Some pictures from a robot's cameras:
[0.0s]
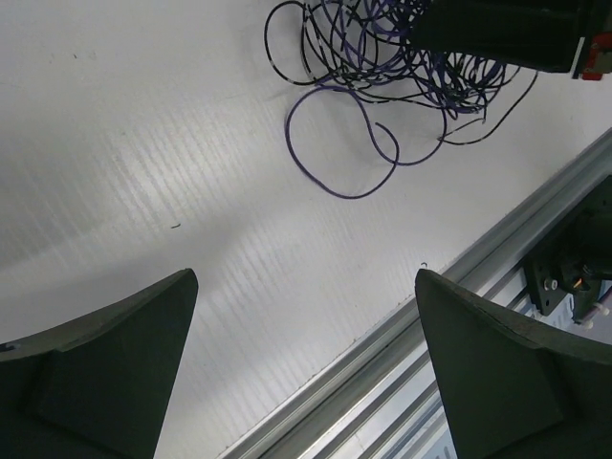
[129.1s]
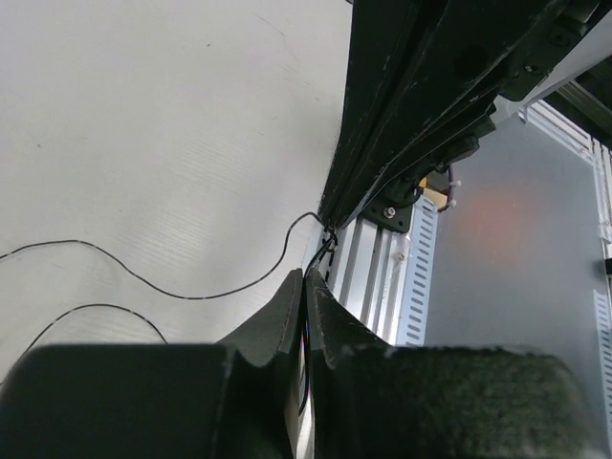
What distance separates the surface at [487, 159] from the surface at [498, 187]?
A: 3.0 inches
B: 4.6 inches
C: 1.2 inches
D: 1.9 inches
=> D
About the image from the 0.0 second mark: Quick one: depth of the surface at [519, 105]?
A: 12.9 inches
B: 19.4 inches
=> A
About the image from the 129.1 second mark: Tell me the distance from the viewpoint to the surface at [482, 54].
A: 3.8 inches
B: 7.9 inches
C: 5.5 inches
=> A
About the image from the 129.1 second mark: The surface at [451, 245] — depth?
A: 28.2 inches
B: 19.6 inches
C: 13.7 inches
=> B
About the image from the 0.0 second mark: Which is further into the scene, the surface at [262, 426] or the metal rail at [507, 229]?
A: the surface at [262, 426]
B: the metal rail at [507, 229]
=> B
